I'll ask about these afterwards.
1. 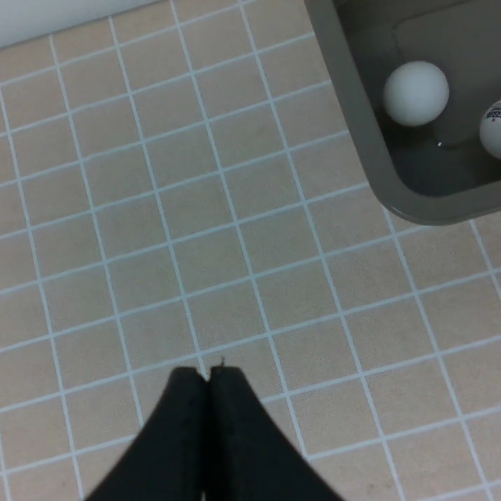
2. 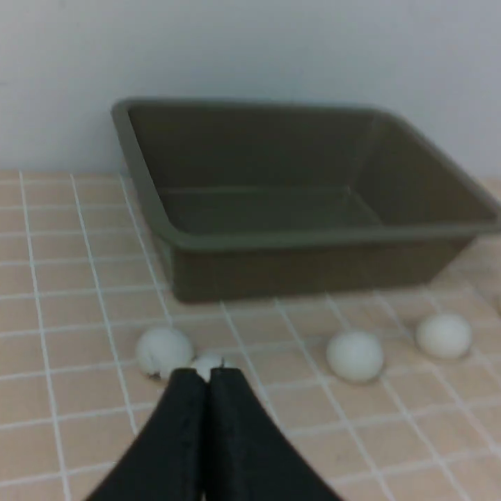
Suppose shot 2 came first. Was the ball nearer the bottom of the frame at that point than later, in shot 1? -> yes
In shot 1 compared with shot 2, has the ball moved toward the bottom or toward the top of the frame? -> toward the top
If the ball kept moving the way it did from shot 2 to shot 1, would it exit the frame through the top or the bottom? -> the top
